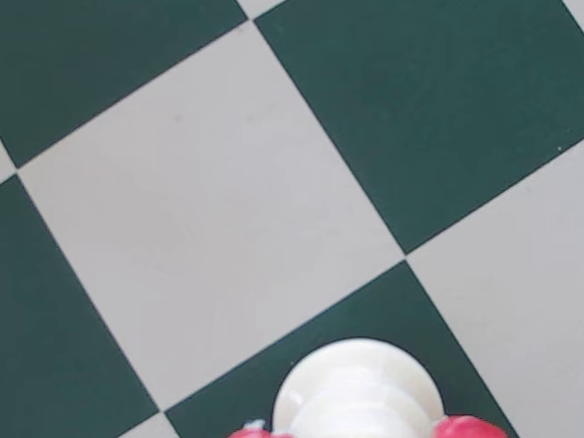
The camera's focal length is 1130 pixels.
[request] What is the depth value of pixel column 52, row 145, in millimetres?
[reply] 145 millimetres
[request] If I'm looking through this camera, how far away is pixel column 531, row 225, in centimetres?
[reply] 14.2 centimetres
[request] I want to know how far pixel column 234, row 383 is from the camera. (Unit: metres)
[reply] 0.141 metres
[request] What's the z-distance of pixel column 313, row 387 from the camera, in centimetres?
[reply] 12.8 centimetres
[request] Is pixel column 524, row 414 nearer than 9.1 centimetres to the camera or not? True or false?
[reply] False
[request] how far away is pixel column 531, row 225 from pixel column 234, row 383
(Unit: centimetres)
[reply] 4.3 centimetres
